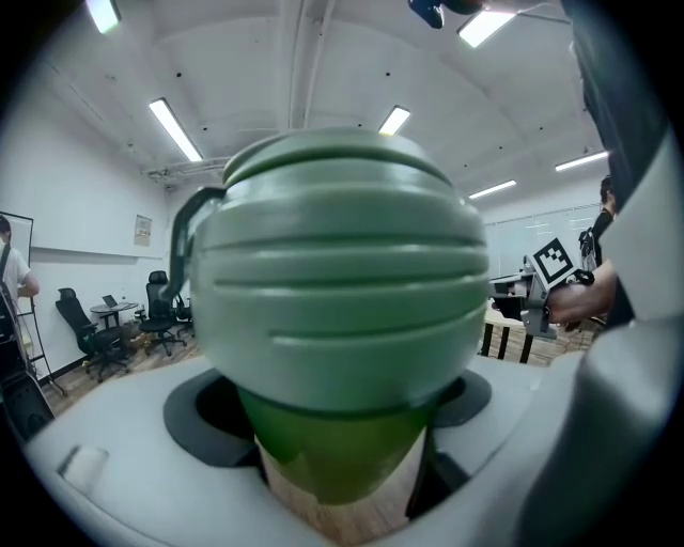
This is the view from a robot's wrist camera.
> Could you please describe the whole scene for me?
A wide-angle view shows a large green ribbed object close to the camera, with pale gripper parts around the edges. Behind it is a bright white room with long ceiling lights, black office chairs and a small round table. A person is partly visible at the left, and another is at the right near a device bearing a black-and-white square marker.
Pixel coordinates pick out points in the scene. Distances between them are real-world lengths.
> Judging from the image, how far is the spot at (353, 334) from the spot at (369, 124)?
3467 mm
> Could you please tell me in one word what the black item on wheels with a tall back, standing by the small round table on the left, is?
Chair
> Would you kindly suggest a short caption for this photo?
Green ribbed object up close
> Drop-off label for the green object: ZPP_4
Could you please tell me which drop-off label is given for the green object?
ZPP_4
